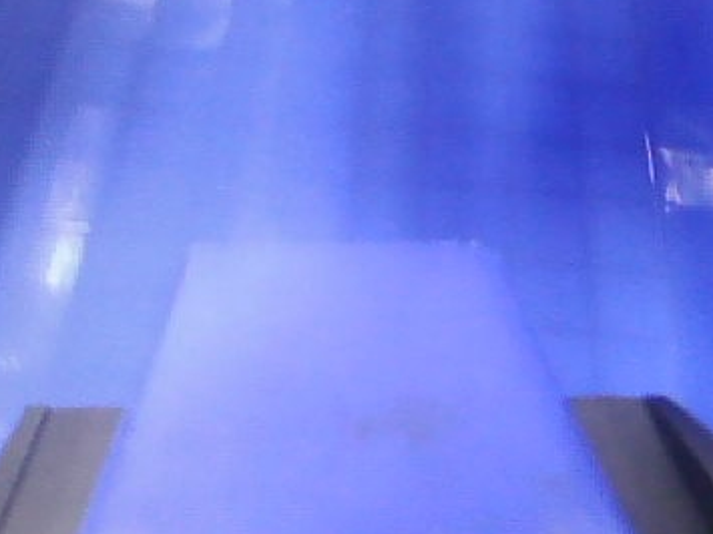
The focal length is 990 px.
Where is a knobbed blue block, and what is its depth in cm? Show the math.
Position in the image: (356, 512)
Endpoints: (105, 478), (601, 478)
Size in pixels = 601 - 105 = 496 px
Real size ≈ 3.9 cm
Distance from the camera = focal length × real size / size in pixels = 990 × 3.9 / 496 = 7.8 cm
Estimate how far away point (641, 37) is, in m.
0.446
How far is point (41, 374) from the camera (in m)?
0.351
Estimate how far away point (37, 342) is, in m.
0.359
